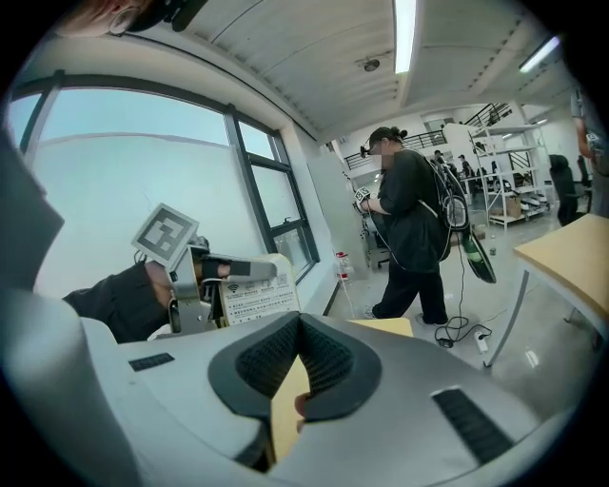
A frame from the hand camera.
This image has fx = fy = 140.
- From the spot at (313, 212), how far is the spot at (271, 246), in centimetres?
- They're about 93.3 centimetres apart.
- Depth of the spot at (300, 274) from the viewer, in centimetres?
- Approximately 179.6 centimetres.
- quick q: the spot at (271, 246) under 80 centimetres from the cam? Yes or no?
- no
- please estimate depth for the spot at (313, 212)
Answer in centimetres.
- 201.7 centimetres, roughly.
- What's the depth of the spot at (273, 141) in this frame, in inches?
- The camera is 76.4 inches from the spot at (273, 141).
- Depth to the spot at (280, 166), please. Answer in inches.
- 69.9 inches from the camera.
